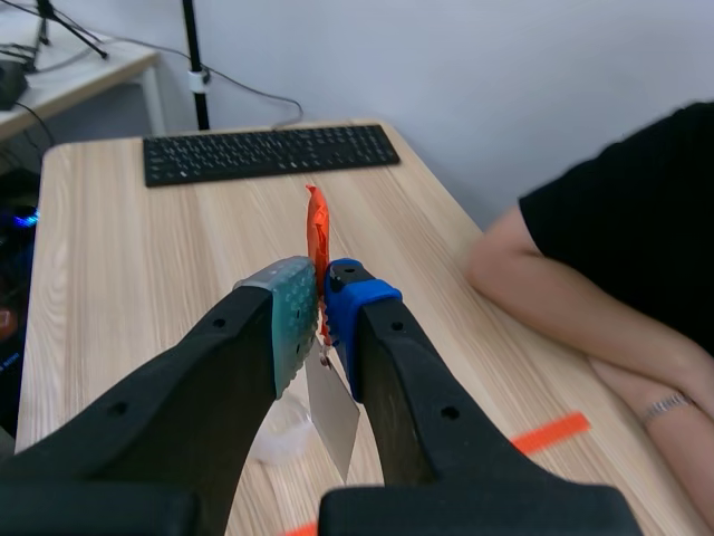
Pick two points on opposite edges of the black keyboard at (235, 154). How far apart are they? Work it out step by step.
Real span ≈ 41.1 cm
Edge pixels: (144, 163), (388, 141)
Span in pixels = √((388 - 144)² + (163 - 141)²) = 245 px
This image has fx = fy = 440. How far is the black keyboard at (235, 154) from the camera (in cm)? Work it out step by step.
Distance from the camera = focal length · real span / span in pixels = 440 · 41.1 / 245 = 73.8 cm
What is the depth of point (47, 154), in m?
0.666
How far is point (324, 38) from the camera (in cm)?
82.3
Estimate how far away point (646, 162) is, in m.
0.444
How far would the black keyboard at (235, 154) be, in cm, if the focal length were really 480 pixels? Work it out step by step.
Distance from the camera = focal length · real span / span in pixels = 480 · 41.1 / 245 = 80.5 cm
